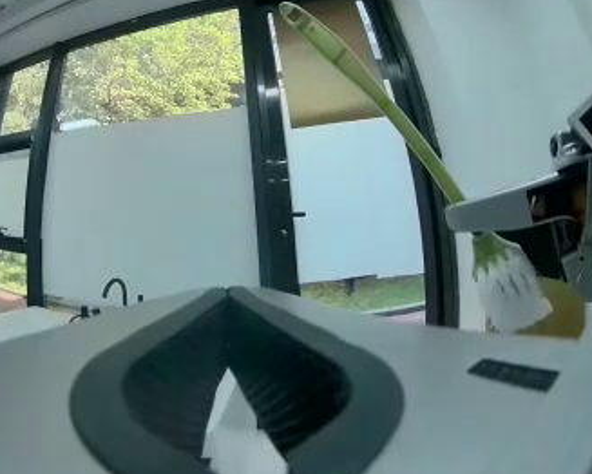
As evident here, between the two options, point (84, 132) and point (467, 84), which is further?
point (84, 132)

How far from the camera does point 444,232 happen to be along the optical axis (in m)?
1.74

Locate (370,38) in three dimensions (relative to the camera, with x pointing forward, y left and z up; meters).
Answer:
(1.672, -0.621, 1.393)

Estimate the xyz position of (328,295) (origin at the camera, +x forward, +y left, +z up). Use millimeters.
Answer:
(1754, -199, -358)

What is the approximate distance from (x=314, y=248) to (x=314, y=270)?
13.1 cm

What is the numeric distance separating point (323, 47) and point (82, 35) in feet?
9.52

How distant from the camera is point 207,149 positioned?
1.68 metres

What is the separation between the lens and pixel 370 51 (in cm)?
167.4

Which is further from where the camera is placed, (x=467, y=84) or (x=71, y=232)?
(x=71, y=232)

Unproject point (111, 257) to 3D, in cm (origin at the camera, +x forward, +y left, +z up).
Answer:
(173.1, 129.2, -22.2)

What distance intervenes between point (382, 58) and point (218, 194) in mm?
1518

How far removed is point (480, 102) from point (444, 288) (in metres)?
1.15

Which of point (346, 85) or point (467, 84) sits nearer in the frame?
point (467, 84)

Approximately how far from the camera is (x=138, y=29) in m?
1.59

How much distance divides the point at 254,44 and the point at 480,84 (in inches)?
59.38

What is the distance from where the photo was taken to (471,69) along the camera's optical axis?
4.431 feet

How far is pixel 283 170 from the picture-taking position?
65.78 inches

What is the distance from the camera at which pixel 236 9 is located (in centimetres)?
159.9

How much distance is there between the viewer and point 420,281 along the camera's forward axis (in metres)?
1.78

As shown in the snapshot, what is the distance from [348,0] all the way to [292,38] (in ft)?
2.00

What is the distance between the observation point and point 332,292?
1.75 m
